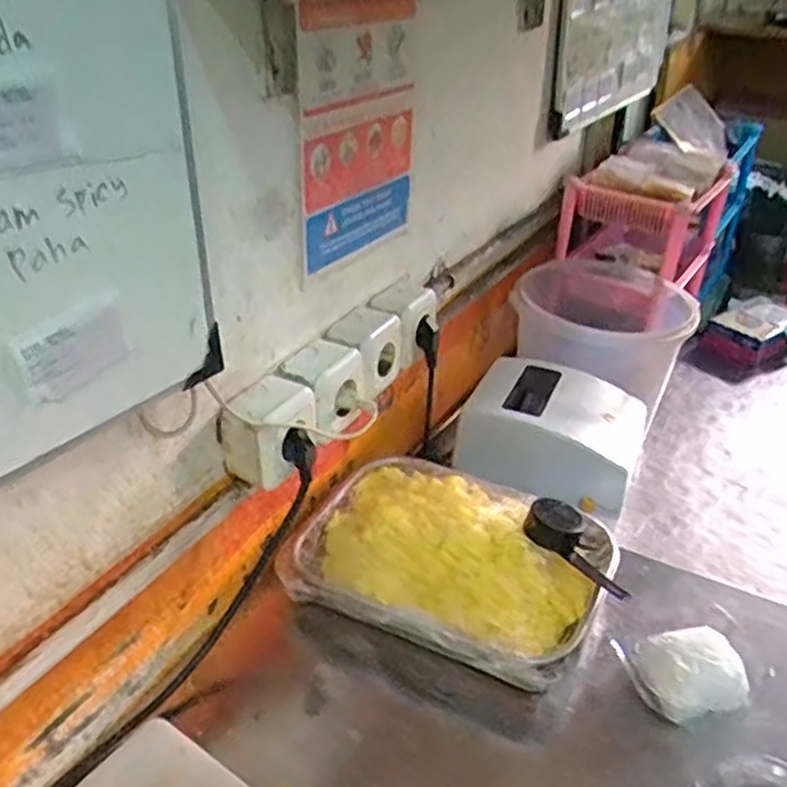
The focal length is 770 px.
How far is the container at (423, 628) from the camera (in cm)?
77.8
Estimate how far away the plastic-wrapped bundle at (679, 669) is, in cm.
68.2
